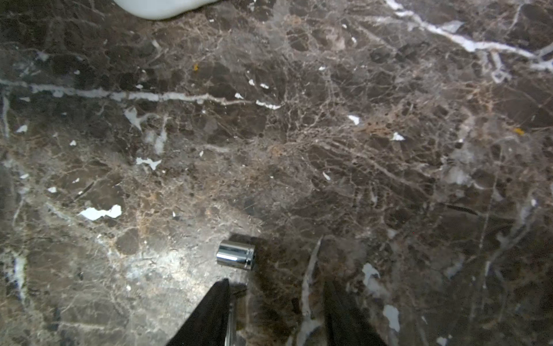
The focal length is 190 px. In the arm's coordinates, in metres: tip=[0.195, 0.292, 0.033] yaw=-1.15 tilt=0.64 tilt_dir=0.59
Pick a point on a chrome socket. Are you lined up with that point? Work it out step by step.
Chrome socket: at (236, 255)
Going straight down, the gripper lands at: (279, 273)
Gap right in the image ≈ -0.024 m
Gap up in the image ≈ 0.011 m
Image right, in the arm's axes = (cos(yaw), sin(yaw)) = (cos(-1.15), sin(-1.15)) = (0.408, -0.913)
Image up, in the arm's axes = (-sin(yaw), cos(yaw)) = (0.913, 0.408)
Move = gap right · image right + gap up · image up = -0.024 · (0.408, -0.913) + 0.011 · (0.913, 0.408) = (0.000, 0.026) m
Target = tip + move = (0.195, 0.292) + (0.000, 0.026) = (0.195, 0.318) m
Length of the move = √(0.000² + 0.026²) = 0.026 m
Lined up (within 0.02 m)? 0.026 ≥ 0.02, so no
